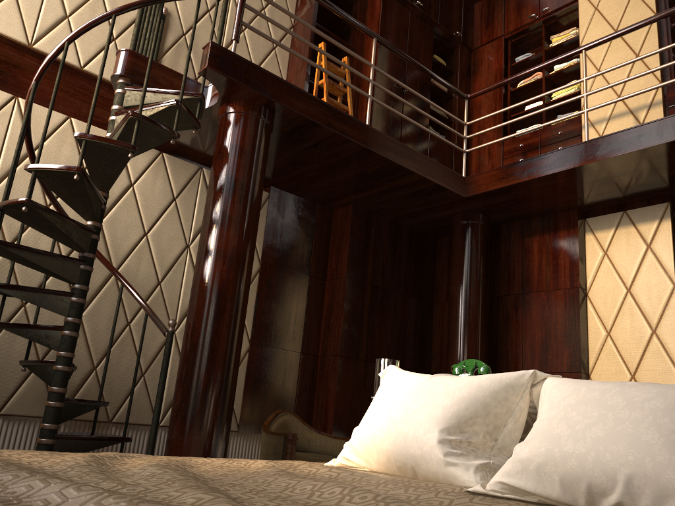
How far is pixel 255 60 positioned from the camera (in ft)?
15.1

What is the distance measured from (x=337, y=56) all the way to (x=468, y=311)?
251 centimetres

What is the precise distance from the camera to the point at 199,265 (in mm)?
3105

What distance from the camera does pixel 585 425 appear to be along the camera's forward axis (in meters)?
1.08

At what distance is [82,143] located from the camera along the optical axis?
2688mm

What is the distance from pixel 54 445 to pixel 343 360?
7.11 feet

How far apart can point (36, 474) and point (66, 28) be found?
140 inches

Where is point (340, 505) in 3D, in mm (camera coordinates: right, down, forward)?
(4, 370, 855)

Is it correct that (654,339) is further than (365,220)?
No

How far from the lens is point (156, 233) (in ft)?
12.6

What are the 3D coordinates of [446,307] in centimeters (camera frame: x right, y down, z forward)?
(95, 47, 508)

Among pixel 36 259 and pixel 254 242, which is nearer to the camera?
pixel 36 259

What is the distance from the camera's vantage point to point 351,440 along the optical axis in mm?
1518

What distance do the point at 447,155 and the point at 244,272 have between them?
286 cm

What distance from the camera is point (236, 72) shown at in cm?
316

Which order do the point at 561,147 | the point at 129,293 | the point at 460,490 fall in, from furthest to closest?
1. the point at 561,147
2. the point at 129,293
3. the point at 460,490

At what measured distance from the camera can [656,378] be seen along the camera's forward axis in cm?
376

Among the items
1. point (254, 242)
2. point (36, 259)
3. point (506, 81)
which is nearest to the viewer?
point (36, 259)

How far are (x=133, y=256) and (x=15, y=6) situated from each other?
5.33ft

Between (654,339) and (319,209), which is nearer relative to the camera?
(654,339)

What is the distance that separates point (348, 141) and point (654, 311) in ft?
7.58

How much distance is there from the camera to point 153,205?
3.84m

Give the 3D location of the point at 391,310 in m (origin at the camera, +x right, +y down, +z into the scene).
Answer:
(0.45, 0.48, 4.83)
